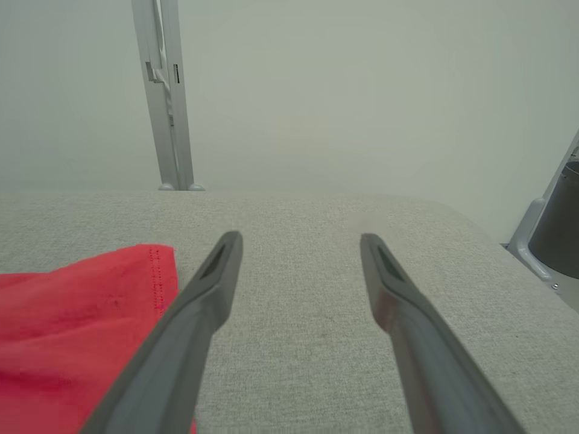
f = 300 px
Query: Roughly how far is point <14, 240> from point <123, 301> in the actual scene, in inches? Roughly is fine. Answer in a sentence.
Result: Between point <14, 240> and point <123, 301>, the distance is 6 inches.
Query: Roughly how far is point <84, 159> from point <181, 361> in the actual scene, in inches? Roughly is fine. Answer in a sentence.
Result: Between point <84, 159> and point <181, 361>, the distance is 30 inches.
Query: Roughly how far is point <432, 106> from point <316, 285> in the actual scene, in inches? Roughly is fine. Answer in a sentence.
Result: Between point <432, 106> and point <316, 285>, the distance is 24 inches.
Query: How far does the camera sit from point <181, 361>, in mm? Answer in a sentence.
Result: The distance from the camera to point <181, 361> is 65 millimetres.
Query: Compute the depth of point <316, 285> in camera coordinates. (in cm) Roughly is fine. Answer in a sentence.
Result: The distance from the camera to point <316, 285> is 27 centimetres.
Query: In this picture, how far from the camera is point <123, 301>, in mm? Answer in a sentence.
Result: Point <123, 301> sits 220 millimetres from the camera.
